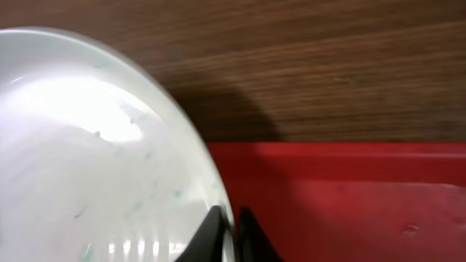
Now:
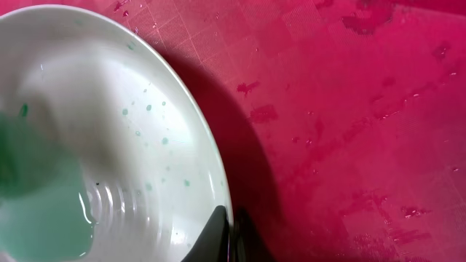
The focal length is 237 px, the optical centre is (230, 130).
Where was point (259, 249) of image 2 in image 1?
on the gripper
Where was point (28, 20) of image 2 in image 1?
out of view
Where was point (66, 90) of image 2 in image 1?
out of view
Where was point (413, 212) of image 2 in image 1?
out of view
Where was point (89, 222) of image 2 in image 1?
out of view
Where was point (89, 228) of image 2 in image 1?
out of view
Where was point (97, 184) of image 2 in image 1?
out of view
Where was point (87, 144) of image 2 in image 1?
out of view
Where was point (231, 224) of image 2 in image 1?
on the gripper
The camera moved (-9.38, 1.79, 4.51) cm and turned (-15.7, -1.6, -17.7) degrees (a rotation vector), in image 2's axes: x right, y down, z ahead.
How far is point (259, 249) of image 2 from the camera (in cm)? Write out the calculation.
Match in image 1: it moves with the camera, so can't triangulate
Depth by eye ≈ 6.0 cm
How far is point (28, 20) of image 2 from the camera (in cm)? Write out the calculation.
Match in image 1: out of view, so can't triangulate
Depth by eye ≈ 10.7 cm
